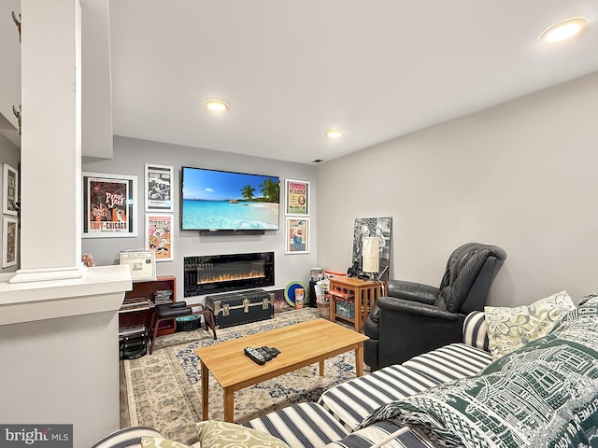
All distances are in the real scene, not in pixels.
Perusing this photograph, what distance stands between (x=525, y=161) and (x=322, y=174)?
9.35 ft

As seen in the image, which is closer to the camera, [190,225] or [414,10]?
[414,10]

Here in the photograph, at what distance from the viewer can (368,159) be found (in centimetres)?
389

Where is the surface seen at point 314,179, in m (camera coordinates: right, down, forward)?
(0.27, -0.78, 4.89)

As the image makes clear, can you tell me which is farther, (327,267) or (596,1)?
(327,267)

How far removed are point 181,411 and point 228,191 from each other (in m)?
2.67

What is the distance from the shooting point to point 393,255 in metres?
3.54

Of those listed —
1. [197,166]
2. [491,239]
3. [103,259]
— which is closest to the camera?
[491,239]

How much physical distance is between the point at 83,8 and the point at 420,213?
3.19m

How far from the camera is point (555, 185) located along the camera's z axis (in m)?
2.22

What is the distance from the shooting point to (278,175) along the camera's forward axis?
14.7 ft

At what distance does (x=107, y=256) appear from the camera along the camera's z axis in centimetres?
323

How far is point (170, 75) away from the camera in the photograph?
2.00 m

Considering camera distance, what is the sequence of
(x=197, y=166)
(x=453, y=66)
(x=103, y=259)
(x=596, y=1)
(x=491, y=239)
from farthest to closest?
1. (x=197, y=166)
2. (x=103, y=259)
3. (x=491, y=239)
4. (x=453, y=66)
5. (x=596, y=1)

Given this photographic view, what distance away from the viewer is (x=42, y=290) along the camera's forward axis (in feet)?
2.57

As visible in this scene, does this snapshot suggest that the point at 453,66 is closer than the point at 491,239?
Yes

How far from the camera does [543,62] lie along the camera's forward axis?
189cm

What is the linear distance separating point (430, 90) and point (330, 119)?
95cm

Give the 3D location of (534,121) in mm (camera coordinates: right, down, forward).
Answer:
(1972, -855, 2330)

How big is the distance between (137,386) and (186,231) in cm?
190

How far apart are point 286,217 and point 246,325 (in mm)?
1755

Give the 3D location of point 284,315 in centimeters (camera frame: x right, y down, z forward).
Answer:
(-21, 137, 414)

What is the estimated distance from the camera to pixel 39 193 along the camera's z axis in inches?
33.8
